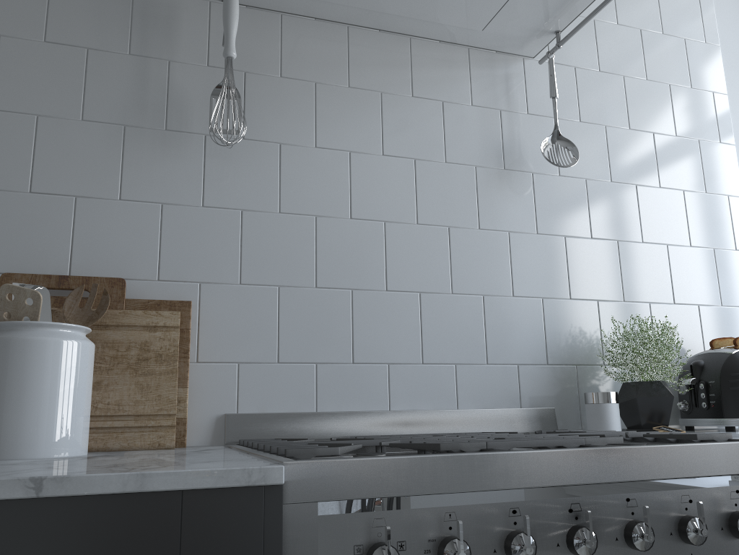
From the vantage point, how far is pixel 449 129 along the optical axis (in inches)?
63.9

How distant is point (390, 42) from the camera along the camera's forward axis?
162cm

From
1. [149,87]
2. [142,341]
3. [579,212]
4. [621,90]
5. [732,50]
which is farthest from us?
[732,50]

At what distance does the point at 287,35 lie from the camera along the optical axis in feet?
5.02

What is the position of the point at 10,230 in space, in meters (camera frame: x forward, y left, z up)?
(1.25, 0.70, 0.09)

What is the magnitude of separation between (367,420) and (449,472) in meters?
0.60

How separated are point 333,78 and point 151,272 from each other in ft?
2.09

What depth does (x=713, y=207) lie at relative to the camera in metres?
1.86

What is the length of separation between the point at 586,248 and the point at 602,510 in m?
0.95

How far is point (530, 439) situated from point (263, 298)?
25.7 inches

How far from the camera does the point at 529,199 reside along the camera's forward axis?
1659 mm

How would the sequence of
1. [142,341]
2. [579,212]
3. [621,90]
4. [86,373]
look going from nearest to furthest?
[86,373] < [142,341] < [579,212] < [621,90]

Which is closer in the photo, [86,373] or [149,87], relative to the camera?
[86,373]

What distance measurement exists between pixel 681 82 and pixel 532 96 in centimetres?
54

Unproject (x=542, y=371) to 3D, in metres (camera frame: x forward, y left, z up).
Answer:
(1.56, -0.42, -0.23)

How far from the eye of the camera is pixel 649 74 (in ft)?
6.20

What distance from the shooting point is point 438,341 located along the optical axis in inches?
58.7

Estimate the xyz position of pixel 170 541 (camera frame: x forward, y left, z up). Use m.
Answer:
(0.67, 0.21, -0.28)

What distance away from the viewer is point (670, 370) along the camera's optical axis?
1.45 m

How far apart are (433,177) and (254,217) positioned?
459 mm

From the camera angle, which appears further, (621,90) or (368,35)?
(621,90)

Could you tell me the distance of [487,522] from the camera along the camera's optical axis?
0.80m
